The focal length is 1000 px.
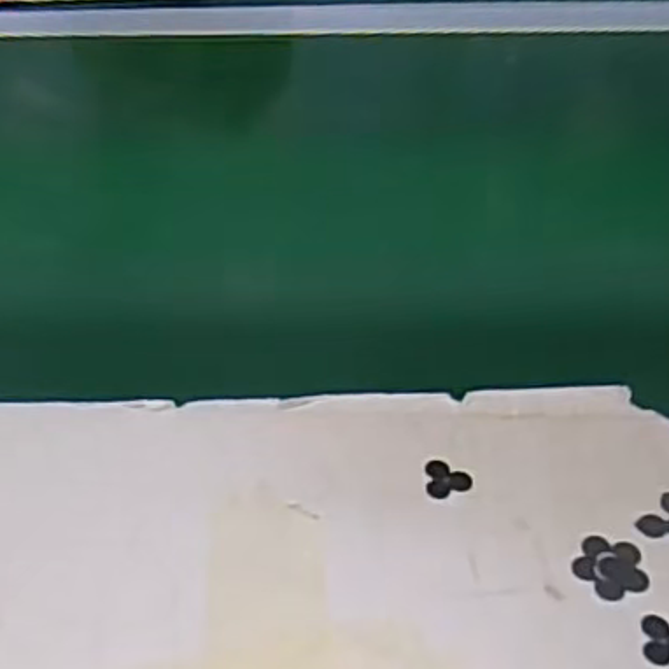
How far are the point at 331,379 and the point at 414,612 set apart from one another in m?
0.936

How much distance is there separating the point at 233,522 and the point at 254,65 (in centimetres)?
89.2

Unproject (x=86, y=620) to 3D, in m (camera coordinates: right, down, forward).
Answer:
(-0.090, 0.105, 0.351)

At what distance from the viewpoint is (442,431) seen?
0.430 meters

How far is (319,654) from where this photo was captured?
349 millimetres

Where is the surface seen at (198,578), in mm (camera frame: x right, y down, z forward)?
(-51, 92, 370)

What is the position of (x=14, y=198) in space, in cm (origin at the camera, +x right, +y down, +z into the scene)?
(-40.9, -17.4, 124.6)

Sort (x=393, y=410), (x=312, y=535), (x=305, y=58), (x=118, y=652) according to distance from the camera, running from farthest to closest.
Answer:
(x=305, y=58), (x=393, y=410), (x=312, y=535), (x=118, y=652)

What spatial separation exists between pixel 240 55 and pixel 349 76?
130mm

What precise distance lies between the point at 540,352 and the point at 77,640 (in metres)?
0.959

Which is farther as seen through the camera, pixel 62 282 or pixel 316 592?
pixel 62 282

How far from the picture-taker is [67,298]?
1291mm

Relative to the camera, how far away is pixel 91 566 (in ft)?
1.210

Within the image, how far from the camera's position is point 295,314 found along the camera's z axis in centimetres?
128.8

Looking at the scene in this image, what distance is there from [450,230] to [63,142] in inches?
19.27

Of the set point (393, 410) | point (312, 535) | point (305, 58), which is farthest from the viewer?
point (305, 58)

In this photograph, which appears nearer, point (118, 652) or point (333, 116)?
point (118, 652)

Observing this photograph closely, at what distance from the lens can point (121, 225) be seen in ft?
4.139

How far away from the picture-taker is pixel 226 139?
1.216 metres

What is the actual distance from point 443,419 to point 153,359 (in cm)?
91.1

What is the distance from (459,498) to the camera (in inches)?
16.11

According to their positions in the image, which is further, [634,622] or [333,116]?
[333,116]

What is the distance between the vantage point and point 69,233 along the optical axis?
1.267m
